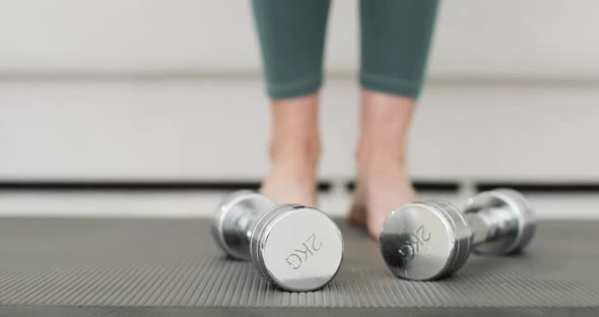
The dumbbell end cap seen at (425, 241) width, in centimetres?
6.7 centimetres
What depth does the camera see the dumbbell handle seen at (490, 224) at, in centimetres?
87.8 centimetres
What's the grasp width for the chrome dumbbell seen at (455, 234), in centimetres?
5.6 centimetres
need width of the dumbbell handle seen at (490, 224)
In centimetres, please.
3.2 centimetres
